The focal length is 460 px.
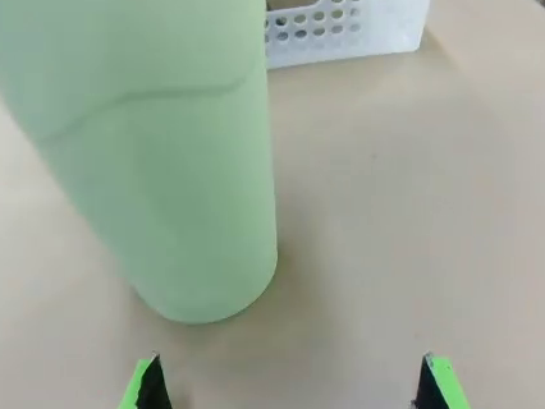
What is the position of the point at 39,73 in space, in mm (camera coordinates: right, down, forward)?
(-54, -31, 95)

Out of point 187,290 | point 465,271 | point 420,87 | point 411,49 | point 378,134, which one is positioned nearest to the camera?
point 187,290

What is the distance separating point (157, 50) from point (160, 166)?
35mm

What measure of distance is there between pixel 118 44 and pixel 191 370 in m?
0.130

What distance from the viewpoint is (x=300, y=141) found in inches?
10.16

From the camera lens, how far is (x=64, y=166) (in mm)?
122

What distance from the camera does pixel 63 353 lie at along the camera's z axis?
0.185 meters

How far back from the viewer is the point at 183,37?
0.326ft

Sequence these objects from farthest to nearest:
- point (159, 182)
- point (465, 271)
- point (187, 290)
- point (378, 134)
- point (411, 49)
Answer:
point (411, 49)
point (378, 134)
point (465, 271)
point (187, 290)
point (159, 182)

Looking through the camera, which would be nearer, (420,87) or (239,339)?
(239,339)

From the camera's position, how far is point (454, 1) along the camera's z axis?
0.366 metres

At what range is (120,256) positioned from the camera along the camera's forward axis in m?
0.159

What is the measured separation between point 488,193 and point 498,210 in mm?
12

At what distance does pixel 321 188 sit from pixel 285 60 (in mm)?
117

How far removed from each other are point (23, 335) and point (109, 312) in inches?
1.84

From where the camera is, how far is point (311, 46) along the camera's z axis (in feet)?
0.977

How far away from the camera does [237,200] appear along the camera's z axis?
14.7 centimetres

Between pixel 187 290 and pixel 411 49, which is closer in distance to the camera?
pixel 187 290

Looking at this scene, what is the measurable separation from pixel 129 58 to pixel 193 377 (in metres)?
0.127

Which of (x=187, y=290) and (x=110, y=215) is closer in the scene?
(x=110, y=215)

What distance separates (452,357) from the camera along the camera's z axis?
0.166 meters

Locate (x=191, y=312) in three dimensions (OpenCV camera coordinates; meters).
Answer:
(-0.033, 0.043, 0.183)

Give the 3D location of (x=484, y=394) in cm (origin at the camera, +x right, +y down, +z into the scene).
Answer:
(8.0, 7.1, 15.3)
